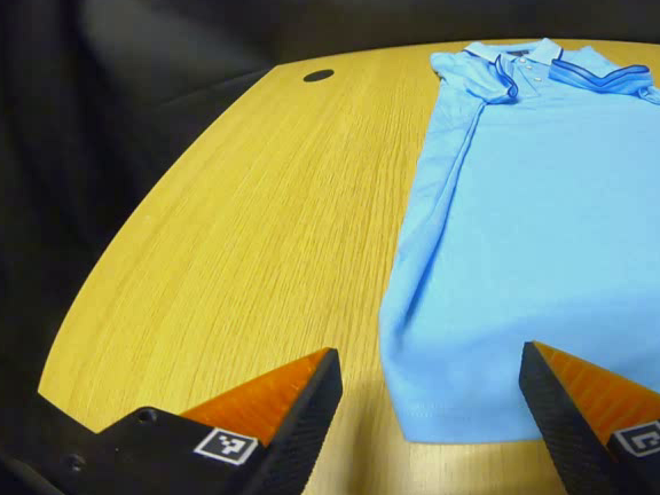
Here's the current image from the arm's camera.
Relative to the camera, the surface at (425, 210) sits at a depth of twenty-six centimetres.
From the lens, the surface at (280, 447) is about nine centimetres away.
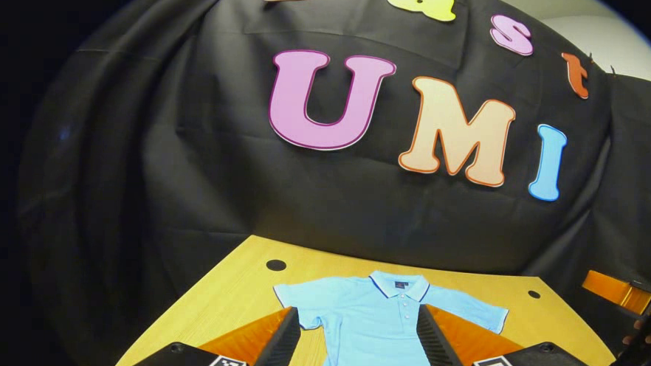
Relative to the camera, the surface at (412, 99) sits at a depth of fifty-five centimetres.
From the lens, the surface at (342, 178) is about sixty-one centimetres away.
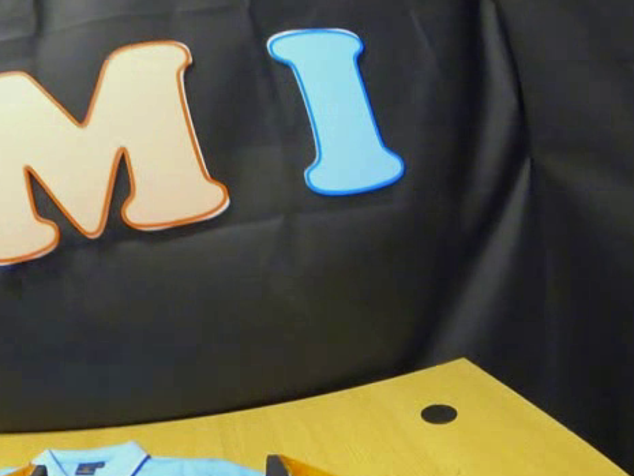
Relative to the camera, the surface at (8, 424) sits at a depth of fifty centimetres.
From the lens, the surface at (146, 123) is about fifty-five centimetres away.
